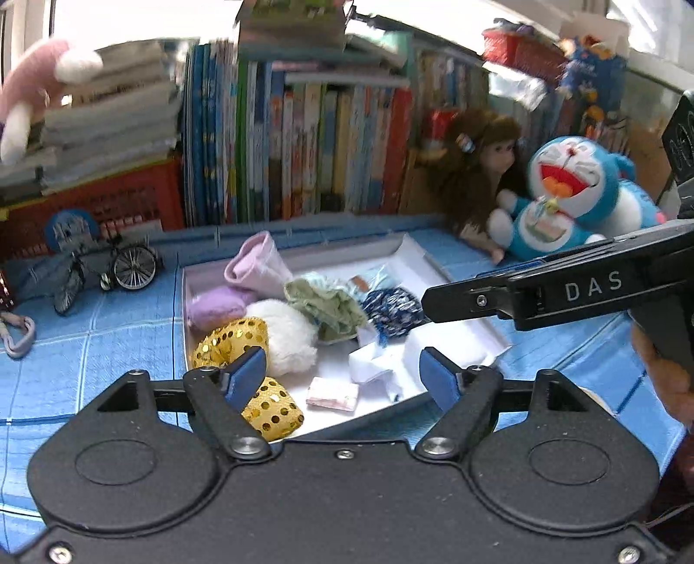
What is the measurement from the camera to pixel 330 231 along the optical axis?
511mm

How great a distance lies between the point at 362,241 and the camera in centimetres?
44.5

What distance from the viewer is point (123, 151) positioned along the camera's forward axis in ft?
1.044

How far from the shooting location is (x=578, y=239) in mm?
396

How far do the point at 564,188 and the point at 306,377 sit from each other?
44.8 cm

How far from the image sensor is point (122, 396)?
76 millimetres

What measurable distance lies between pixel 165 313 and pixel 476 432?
35.5cm

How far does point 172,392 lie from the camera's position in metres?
0.085

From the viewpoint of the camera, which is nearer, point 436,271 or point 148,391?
point 148,391

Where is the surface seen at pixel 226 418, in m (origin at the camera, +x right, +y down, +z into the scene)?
(-0.029, 0.035, 0.069)

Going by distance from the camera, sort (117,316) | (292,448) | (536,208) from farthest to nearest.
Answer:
(536,208) → (117,316) → (292,448)

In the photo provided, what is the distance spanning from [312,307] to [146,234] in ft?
0.937

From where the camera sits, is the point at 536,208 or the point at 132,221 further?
the point at 536,208

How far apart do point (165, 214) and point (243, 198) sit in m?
0.130

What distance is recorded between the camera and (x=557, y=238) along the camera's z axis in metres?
0.413

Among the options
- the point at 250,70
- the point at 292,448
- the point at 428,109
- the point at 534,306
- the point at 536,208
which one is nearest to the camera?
the point at 292,448

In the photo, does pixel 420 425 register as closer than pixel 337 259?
Yes

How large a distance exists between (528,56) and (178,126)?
703mm

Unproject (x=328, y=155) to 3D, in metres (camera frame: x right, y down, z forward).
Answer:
(-0.028, -0.200, 0.521)

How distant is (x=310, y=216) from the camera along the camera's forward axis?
1.853ft

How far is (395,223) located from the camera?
55.3 centimetres

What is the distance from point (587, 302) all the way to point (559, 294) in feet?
0.036

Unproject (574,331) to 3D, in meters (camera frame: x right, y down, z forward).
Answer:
(0.325, 0.082, 0.371)
